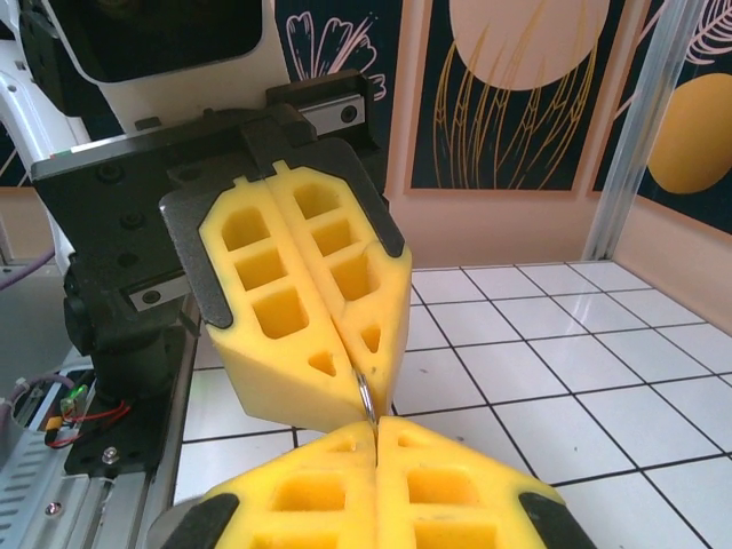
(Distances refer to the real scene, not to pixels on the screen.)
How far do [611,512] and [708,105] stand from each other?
0.631 m

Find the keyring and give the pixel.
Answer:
[364,395]

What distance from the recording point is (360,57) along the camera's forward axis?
639 millimetres

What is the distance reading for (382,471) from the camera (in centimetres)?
6.9

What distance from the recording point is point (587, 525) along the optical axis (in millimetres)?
352

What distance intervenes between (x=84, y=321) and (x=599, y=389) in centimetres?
51.1

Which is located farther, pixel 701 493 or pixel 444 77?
pixel 444 77

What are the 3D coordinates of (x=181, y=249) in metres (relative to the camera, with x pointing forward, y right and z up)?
(0.102, -0.042, 0.007)

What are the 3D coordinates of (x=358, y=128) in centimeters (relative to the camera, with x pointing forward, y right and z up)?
(15.6, -0.2, 5.2)

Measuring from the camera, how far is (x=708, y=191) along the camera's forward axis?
26.68 inches

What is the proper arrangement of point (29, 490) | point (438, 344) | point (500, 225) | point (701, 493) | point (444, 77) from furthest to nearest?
point (500, 225), point (444, 77), point (438, 344), point (701, 493), point (29, 490)

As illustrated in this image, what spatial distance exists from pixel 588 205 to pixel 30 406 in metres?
0.880

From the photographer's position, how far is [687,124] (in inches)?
27.78

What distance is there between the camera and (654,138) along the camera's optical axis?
0.763m

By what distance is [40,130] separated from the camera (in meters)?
0.364

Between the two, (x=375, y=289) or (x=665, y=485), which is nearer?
(x=375, y=289)

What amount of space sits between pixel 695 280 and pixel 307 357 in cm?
80.7

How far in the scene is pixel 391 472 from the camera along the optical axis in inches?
2.70
